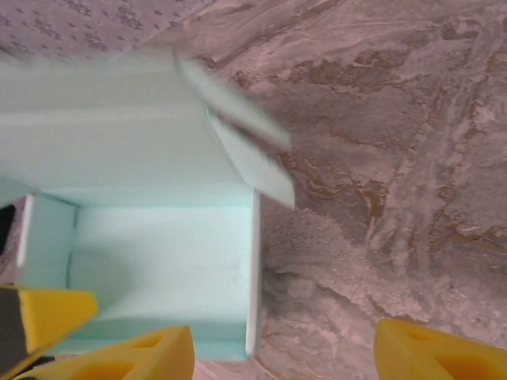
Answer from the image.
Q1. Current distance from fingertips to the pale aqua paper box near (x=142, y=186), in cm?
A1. 15.2

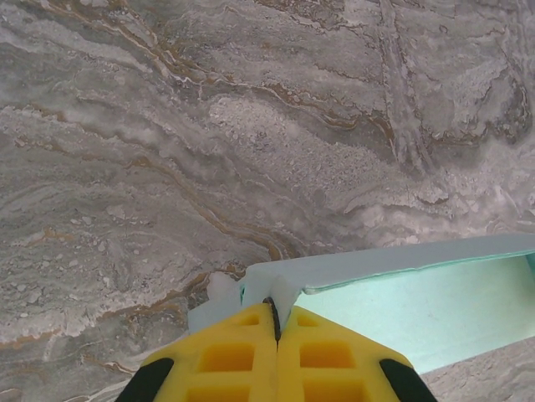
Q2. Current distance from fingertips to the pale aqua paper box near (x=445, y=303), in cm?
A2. 8.7

